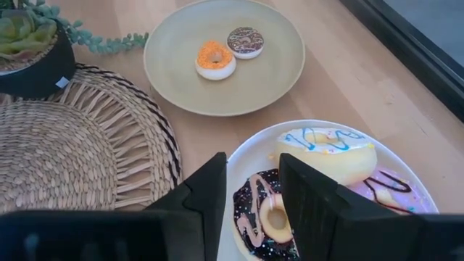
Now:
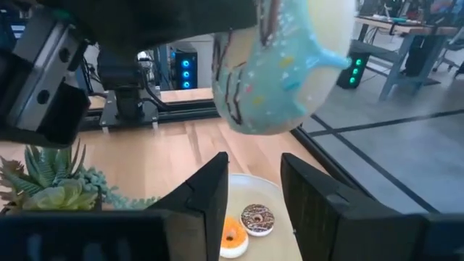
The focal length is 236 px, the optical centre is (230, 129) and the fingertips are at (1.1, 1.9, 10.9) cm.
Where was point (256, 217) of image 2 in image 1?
[243, 40]
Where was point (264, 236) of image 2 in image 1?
[253, 59]
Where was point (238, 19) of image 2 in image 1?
out of view
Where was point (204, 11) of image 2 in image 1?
out of view
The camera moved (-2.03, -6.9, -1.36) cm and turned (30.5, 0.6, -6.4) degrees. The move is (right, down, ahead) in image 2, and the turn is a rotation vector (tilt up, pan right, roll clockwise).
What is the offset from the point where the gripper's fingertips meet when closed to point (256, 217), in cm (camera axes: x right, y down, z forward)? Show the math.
Match in image 1: (243, 40)
Lens distortion: small
With the camera's turn undone = (243, 40) rotated by (-30.5, -0.6, 6.4) degrees = (242, 171)
Disparity in y = 171 − 217 = -46 px
Pixels from centre = 171 − 129 = 42 px
Depth = (focal length × move down − pixels from centre × move ahead) / disparity = (236 × (-6.9) − 42 × (-1.36)) / (-46) = (-1628.4 − (-57.12)) / (-46) = -1571.28 / (-46) = 34.2 cm
Right of the camera = (x − centre x) × depth / focal length = (256 − 230) × 34.2 / 236 = 3.8 cm
Down from the camera = (y − centre y) × depth / focal length = (217 − 129) × 34.2 / 236 = 12.8 cm
From the fingertips = (right, down, depth) − fingertips = (3.8, 12.8, 34.2) − (1.1, 1.9, 10.9) = (2.7, 10.9, 23.3) cm
Between the fingers? no
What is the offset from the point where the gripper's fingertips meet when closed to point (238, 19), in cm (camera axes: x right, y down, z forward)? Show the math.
Match in image 1: out of view, so can't triangulate
Depth by eye ≈ 10.6 cm
Right of the camera = (x − centre x) × depth / focal length = (238 − 230) × 10.6 / 236 = 0.4 cm
Down from the camera = (y − centre y) × depth / focal length = (19 − 129) × 10.6 / 236 = -4.9 cm
From the fingertips = (right, down, depth) − fingertips = (0.4, -4.9, 10.6) − (1.1, 1.9, 10.9) = (-0.7, -6.8, -0.3) cm
Between the fingers? no
